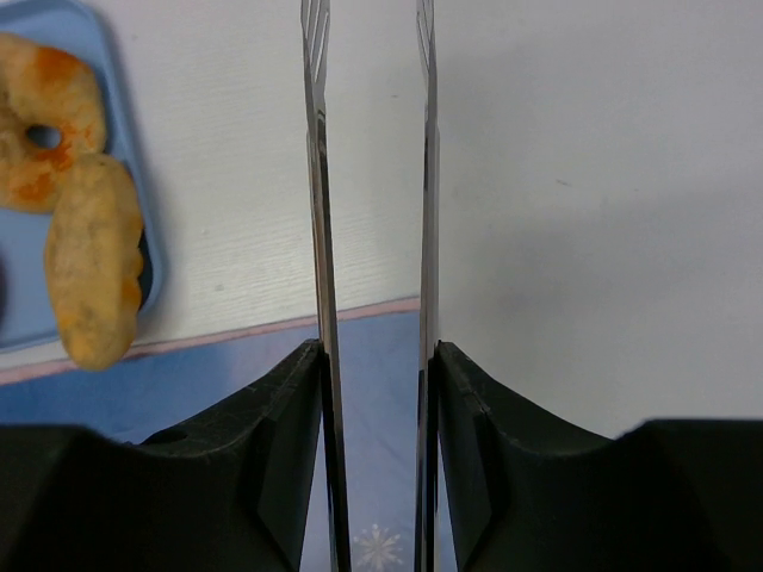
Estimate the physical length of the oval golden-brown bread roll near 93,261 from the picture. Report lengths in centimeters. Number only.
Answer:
12.8
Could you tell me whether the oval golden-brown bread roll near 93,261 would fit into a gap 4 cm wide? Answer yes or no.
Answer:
No
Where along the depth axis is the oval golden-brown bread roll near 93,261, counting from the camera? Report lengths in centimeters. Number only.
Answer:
27.1
